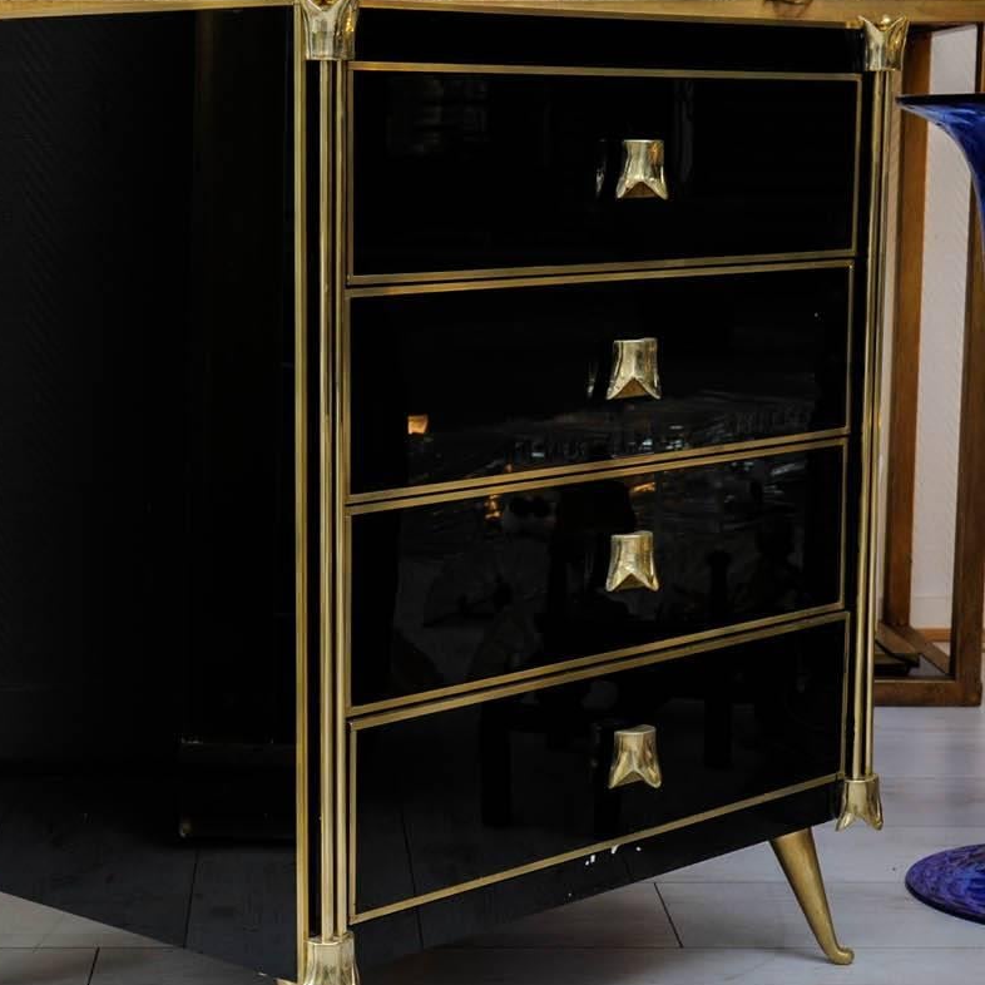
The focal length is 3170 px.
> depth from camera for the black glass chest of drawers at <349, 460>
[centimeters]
218.9 cm from the camera.
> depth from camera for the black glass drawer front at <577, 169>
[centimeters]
226.9 cm from the camera.
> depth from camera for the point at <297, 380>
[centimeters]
216.6 cm from the camera.
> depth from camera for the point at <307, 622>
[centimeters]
219.7 cm from the camera.
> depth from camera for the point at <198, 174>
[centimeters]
219.5 cm from the camera.
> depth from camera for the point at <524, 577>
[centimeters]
230.2 cm from the camera.
